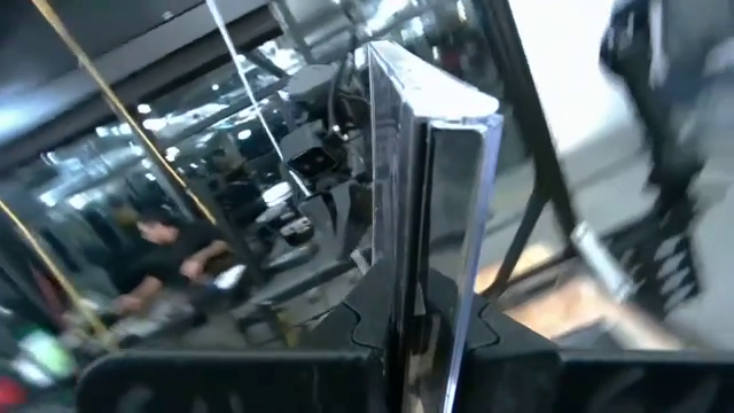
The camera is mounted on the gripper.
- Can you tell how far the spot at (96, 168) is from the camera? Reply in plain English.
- Maybe 2.76 meters.
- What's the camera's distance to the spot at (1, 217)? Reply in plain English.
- The spot at (1, 217) sits about 2.64 meters away.
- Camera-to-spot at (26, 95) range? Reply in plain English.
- About 2.44 meters from the camera.
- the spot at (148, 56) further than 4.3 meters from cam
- No
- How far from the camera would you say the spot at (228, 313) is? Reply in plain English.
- The camera is 2.76 meters from the spot at (228, 313).
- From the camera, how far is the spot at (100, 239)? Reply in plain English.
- It's roughly 2.87 meters from the lens.
